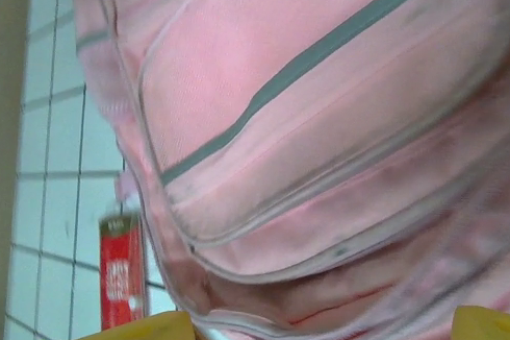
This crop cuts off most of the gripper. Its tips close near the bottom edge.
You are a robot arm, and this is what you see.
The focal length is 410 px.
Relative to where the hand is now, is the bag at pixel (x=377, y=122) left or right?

Right

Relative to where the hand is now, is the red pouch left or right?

Left

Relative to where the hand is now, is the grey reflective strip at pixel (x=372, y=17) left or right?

Right

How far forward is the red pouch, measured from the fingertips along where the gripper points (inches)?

Approximately 9.7 inches

